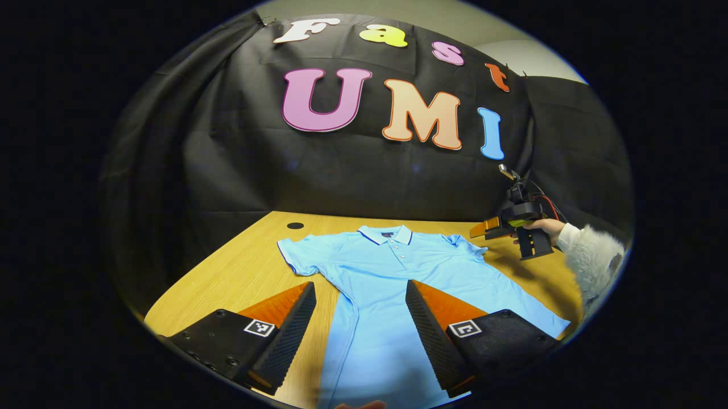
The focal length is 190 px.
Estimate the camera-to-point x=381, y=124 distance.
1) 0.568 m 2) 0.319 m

1)

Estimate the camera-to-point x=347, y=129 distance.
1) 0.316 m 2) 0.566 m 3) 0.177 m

2)

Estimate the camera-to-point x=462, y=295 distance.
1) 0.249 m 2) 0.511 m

1)

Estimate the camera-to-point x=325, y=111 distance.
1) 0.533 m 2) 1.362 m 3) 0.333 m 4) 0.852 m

1)

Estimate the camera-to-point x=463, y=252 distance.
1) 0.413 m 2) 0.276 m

1)

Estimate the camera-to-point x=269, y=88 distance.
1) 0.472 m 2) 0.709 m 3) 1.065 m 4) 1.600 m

1)

